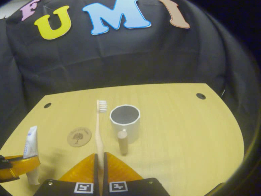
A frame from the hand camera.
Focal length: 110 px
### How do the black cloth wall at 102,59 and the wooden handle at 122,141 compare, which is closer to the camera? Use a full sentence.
Of the wooden handle at 122,141 and the black cloth wall at 102,59, the one nearer the lens is the wooden handle.

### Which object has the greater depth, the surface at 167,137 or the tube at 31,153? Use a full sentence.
In this photo, of the surface at 167,137 and the tube at 31,153, the more distant one is the surface at 167,137.

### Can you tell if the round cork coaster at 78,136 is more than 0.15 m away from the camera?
Yep

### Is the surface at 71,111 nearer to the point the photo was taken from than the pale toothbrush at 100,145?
Nope

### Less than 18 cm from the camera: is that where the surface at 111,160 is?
Yep

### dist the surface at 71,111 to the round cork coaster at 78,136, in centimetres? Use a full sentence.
The real-world distance between the surface at 71,111 and the round cork coaster at 78,136 is approximately 17.5 cm.

